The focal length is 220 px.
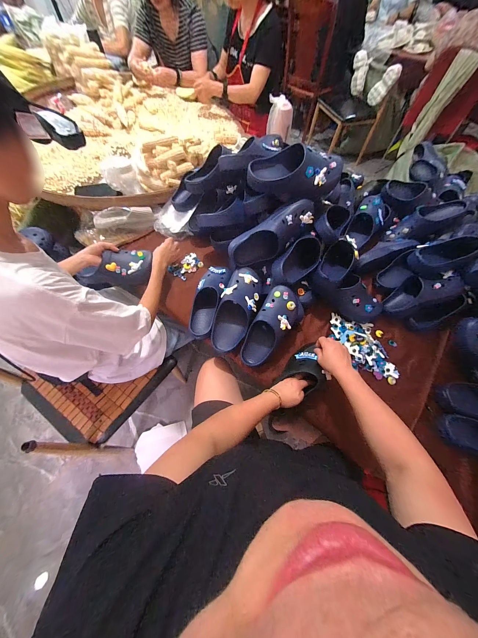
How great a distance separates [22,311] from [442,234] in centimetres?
128.6

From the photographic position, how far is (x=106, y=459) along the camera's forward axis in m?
1.124

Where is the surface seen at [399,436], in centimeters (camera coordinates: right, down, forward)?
(29.3, 21.4, 39.6)

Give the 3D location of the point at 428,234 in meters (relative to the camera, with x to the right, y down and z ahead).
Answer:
(0.729, -0.326, 0.837)

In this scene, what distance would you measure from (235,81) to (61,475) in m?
2.314

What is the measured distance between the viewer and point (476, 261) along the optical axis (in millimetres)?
667

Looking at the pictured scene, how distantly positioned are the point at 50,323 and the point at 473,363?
115.6 cm

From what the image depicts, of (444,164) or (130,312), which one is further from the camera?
(444,164)

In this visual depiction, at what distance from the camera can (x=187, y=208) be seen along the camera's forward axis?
2.927 feet

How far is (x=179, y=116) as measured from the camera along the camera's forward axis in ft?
4.078

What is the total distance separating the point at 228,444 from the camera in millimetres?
429

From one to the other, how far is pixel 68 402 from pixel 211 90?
1649 millimetres

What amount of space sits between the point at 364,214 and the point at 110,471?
170.7cm

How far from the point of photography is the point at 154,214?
911 millimetres

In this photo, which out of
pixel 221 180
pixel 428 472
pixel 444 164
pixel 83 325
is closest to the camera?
pixel 428 472

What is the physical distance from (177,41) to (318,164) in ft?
5.250

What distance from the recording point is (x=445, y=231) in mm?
821

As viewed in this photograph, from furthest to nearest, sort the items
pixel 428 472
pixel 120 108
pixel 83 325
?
pixel 120 108 > pixel 83 325 > pixel 428 472

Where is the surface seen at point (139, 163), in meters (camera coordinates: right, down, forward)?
(-0.408, -0.635, 0.889)

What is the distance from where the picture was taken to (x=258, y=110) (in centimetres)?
136.4

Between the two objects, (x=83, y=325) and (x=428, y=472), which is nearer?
(x=428, y=472)

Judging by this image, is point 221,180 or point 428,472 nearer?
point 428,472

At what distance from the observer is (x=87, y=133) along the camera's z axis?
1.119 meters
